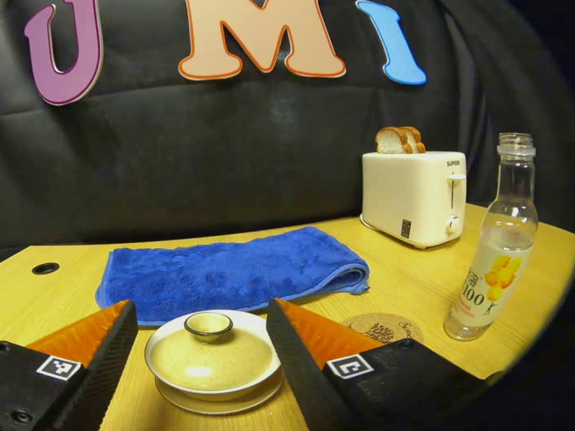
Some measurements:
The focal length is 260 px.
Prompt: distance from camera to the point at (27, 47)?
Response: 0.219 m

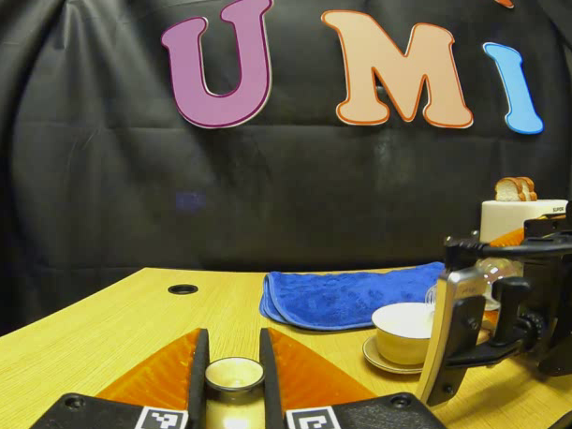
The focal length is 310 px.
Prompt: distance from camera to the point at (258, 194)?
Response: 0.606 m

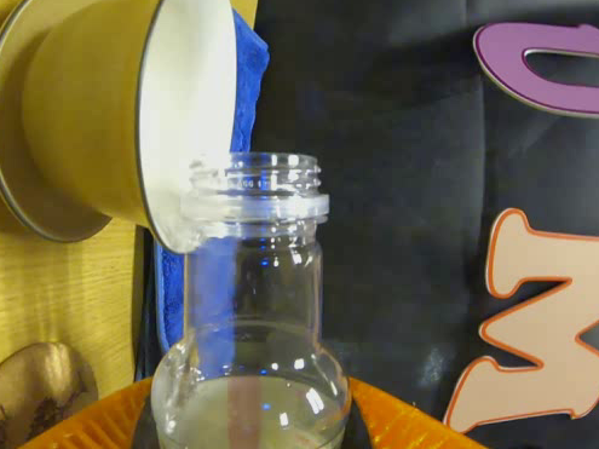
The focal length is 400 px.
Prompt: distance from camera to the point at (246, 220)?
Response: 0.094 m

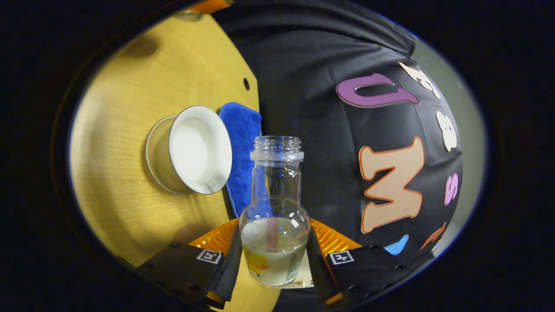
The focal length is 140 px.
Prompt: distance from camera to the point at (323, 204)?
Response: 0.446 m

